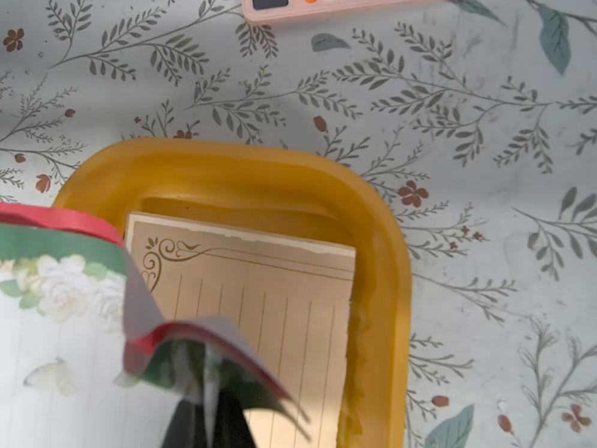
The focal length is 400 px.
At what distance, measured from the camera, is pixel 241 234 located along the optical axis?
0.229 m

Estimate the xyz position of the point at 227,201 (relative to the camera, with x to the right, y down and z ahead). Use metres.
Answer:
(-0.043, -0.013, 0.237)

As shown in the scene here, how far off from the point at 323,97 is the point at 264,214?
0.078 m

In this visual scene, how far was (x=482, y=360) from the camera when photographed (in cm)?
25.0

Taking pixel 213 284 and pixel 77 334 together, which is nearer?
pixel 77 334

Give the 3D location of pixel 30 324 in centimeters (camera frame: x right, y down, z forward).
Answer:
(-7.3, 2.6, 10.0)

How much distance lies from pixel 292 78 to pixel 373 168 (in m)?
0.071

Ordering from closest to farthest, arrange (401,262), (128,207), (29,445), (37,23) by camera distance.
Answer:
1. (29,445)
2. (401,262)
3. (128,207)
4. (37,23)

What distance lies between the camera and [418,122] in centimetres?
25.5

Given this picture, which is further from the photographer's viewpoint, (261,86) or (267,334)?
(261,86)

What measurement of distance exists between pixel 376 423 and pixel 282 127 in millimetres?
154

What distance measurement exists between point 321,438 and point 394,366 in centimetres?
7.3

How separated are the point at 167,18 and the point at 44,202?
0.464 feet

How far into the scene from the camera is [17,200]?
238 millimetres

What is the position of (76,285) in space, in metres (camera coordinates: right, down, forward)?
(-0.061, 0.016, 0.102)

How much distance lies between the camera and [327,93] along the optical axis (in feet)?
0.832

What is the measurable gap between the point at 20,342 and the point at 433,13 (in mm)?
268

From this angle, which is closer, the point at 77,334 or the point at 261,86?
the point at 77,334

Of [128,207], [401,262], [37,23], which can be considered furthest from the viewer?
[37,23]

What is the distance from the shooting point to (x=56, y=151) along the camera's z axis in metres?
0.242

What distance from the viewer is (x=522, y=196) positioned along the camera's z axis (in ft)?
0.840

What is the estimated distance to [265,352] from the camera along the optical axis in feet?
0.746

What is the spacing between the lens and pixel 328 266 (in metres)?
0.228
